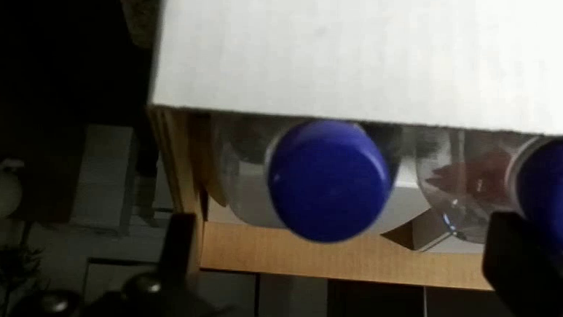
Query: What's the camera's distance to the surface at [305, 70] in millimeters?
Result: about 149 mm
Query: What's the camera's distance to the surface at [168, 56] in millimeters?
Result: about 147 mm
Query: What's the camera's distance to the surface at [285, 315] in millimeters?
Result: about 3646 mm
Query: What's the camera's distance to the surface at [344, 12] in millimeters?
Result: about 156 mm
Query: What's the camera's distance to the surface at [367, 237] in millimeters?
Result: about 458 mm
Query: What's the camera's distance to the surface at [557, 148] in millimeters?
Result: about 152 mm
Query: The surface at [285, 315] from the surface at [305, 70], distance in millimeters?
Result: about 3667 mm
